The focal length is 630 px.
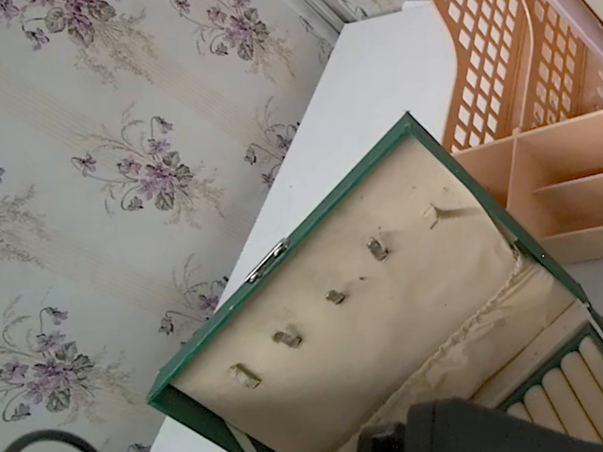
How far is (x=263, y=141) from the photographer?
944 mm

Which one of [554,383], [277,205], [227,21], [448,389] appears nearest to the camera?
[554,383]

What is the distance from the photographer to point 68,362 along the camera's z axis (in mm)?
824

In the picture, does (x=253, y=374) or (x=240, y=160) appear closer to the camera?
(x=253, y=374)

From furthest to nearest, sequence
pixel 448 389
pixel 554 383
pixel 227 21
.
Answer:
pixel 227 21, pixel 448 389, pixel 554 383

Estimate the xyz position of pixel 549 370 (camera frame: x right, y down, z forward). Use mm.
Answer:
(161, 90, 391)

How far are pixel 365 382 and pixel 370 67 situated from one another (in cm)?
49.4

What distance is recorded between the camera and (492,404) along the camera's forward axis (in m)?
0.411

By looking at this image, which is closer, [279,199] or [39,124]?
[39,124]

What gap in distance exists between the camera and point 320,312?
1.399ft

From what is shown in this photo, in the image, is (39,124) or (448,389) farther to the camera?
(39,124)

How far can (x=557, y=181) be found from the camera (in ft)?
1.514

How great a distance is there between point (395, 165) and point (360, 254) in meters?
0.060

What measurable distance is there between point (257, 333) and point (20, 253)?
43.8 centimetres

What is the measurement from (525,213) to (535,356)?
10.0cm

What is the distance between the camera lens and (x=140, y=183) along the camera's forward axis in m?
0.858

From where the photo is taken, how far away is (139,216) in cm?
85.8

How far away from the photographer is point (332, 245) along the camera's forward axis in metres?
0.407

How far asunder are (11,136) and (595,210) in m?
0.612

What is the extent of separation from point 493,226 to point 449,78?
0.353m

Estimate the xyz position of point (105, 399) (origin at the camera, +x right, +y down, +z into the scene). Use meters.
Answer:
(-0.205, 0.184, 0.844)

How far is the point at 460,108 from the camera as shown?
54.7 cm

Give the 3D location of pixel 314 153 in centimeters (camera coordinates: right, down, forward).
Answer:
(2.4, -8.6, 84.3)
